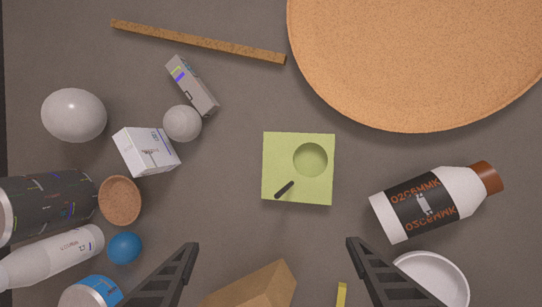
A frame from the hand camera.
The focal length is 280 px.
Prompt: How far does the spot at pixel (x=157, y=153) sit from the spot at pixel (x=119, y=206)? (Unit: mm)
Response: 117 mm

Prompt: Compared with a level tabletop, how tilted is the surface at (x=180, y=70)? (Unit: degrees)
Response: 0°

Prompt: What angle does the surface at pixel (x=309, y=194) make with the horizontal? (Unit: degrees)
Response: 0°

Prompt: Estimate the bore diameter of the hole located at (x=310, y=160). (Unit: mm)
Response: 37 mm

